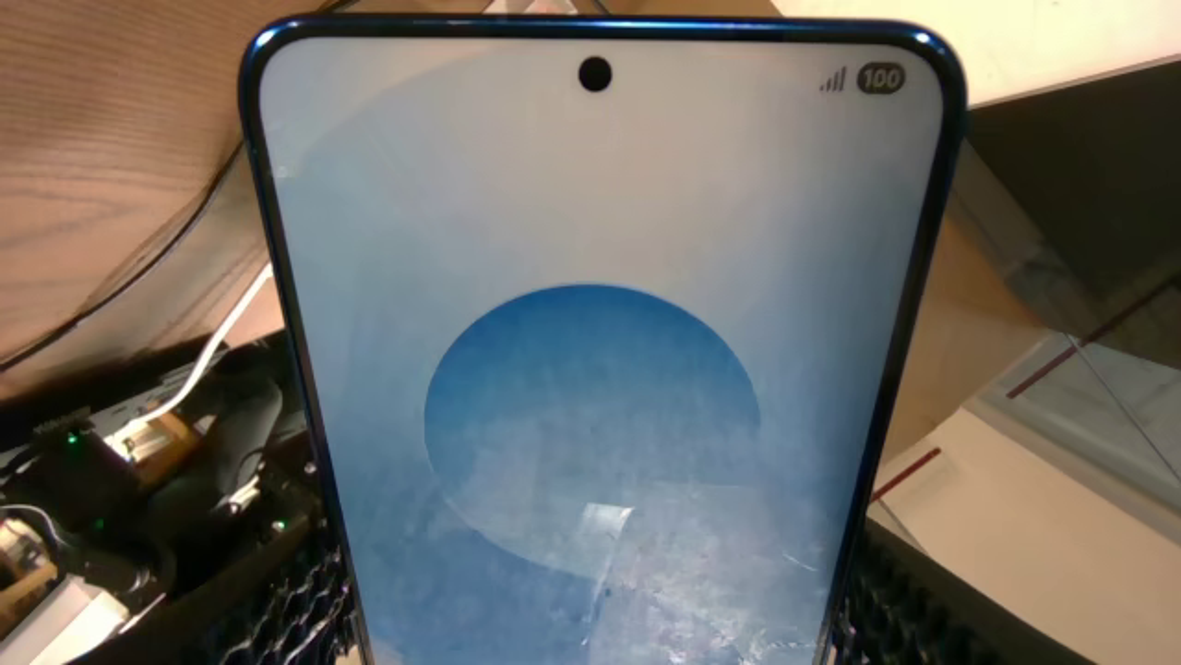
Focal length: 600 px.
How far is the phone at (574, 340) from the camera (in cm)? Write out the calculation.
Physical size ≈ 7.8 cm
Opposite edges: (294, 340), (906, 340)
Size in the image = 906 - 294 = 612 px
Distance from the camera = focal length · physical size / size in the image = 600 · 7.8 / 612 = 7.6 cm
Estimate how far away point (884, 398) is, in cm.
7.8
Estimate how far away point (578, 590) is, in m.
0.090
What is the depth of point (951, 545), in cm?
268.6
